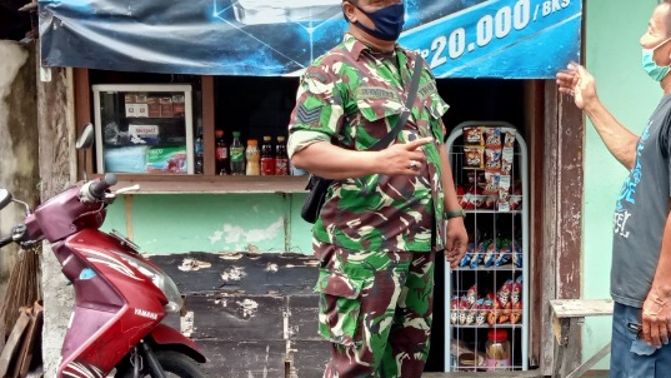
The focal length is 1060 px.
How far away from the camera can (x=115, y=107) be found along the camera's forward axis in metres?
5.86

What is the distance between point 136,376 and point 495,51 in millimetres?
2172

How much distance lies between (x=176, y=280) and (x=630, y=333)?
278 cm

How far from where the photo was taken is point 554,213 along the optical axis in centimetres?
545

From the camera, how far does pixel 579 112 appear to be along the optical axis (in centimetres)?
528

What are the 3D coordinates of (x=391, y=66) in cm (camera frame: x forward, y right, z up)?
(401, 22, 46)

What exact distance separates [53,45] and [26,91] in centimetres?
91

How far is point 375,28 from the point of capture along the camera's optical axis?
393cm

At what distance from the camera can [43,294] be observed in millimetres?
5660

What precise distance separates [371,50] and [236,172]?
198 cm

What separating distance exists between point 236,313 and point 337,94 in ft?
6.11

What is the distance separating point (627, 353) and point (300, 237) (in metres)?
2.61

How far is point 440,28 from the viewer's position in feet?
16.4

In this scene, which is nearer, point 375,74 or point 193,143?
point 375,74

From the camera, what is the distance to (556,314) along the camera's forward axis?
16.3ft

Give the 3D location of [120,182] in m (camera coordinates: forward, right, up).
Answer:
(5.69, -1.08, 0.03)

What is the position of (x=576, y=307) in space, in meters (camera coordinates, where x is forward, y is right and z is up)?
(5.06, 1.18, -0.58)

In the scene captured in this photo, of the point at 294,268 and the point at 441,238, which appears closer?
the point at 441,238

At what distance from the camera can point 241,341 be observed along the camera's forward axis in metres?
5.36

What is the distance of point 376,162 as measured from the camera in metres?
3.63

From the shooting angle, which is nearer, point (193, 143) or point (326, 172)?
point (326, 172)
